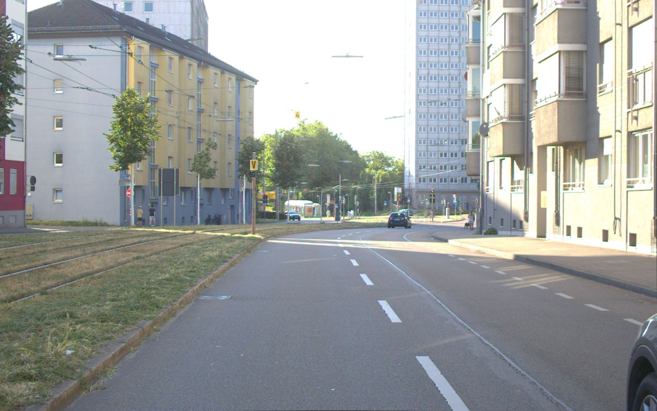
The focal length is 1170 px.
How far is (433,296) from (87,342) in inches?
327

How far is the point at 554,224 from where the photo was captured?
42.8 meters

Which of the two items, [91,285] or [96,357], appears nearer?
[96,357]

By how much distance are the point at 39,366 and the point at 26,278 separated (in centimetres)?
1149

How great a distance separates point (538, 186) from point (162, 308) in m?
31.9

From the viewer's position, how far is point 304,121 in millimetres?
56182

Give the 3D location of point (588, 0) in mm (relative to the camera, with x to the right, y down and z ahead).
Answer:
(7834, -5959, 35050)

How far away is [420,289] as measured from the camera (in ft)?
65.3

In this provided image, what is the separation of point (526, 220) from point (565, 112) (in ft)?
40.5

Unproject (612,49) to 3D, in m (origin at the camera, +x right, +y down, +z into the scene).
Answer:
(8.15, -4.29, 33.48)

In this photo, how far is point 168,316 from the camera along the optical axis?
13940 mm

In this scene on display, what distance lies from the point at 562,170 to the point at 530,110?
5764mm

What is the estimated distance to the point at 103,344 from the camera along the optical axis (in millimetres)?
11175

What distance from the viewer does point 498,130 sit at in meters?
54.0

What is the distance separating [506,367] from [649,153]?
2037 cm

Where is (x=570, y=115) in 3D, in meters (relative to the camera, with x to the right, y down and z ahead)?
(7.27, -2.52, 34.94)

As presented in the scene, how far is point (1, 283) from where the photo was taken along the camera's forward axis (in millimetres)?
19465

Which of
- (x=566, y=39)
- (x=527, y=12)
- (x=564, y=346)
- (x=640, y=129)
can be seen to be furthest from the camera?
(x=527, y=12)

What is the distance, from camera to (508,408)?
8516 millimetres

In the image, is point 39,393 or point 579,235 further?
point 579,235

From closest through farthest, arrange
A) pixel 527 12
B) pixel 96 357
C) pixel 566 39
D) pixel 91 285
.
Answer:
pixel 96 357
pixel 91 285
pixel 566 39
pixel 527 12

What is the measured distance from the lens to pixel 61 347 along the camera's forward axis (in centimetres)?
1081

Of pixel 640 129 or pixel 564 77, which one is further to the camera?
pixel 564 77
